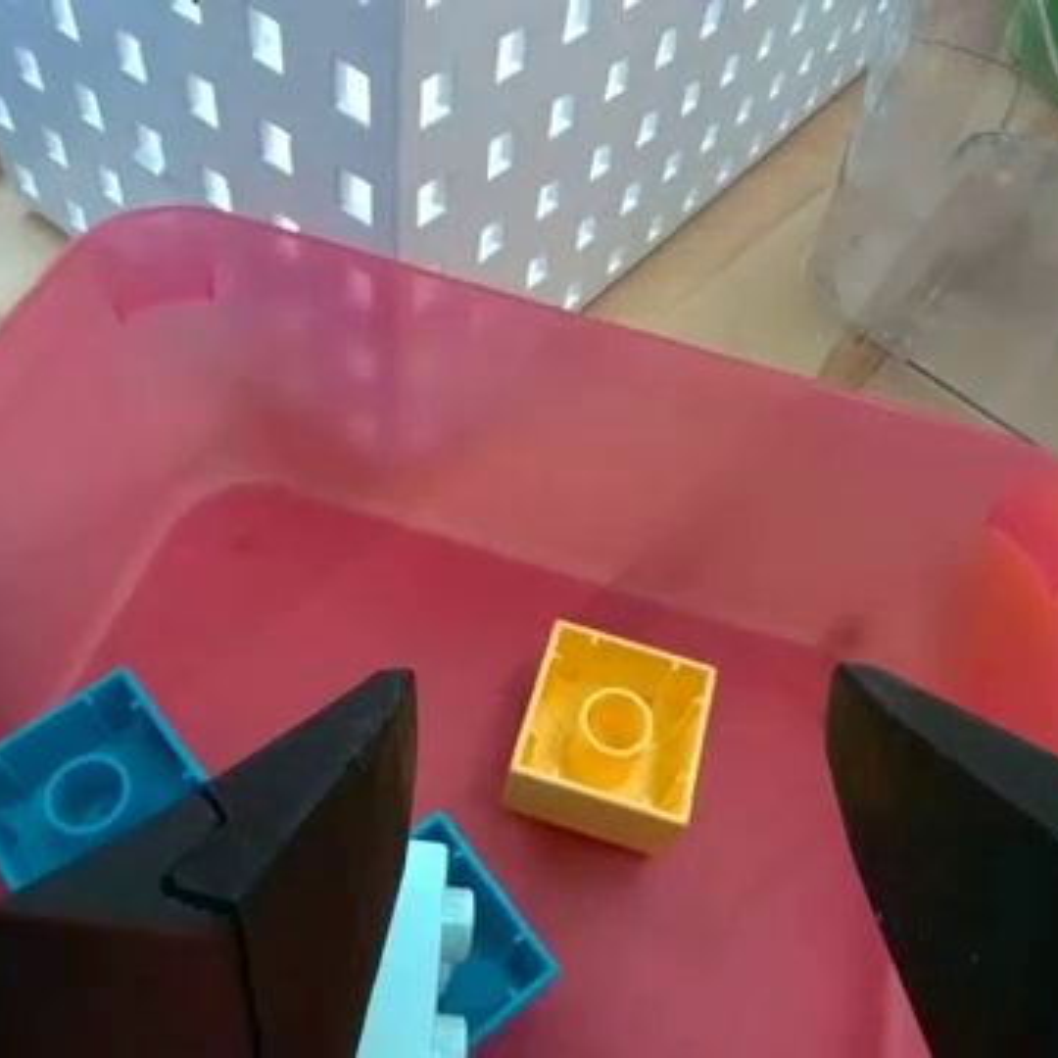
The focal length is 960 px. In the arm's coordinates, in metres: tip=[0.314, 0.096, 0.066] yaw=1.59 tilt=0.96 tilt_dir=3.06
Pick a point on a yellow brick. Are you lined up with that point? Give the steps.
Yellow brick: at (615, 730)
Spot straight below the gripper: (539, 891)
Error right in the image ≈ 0.011 m
Error up in the image ≈ 0.024 m
Image right, in the arm's axes = (cos(yaw), sin(yaw)) = (cos(1.59), sin(1.59)) = (-0.019, 1.000)
Image up, in the arm's axes = (-sin(yaw), cos(yaw)) = (-1.000, -0.019)
Move = error right × image right + error up × image up = 0.011 × (-0.019, 1.000) + 0.024 × (-1.000, -0.019) = (-0.024, 0.011) m
New position = tip + move = (0.314, 0.096) + (-0.024, 0.011) = (0.290, 0.107) m
Distance to move = √((-0.024)² + 0.011²) = 0.026 m
Lined up (within 0.02 m)? 0.026 ≥ 0.02, so no
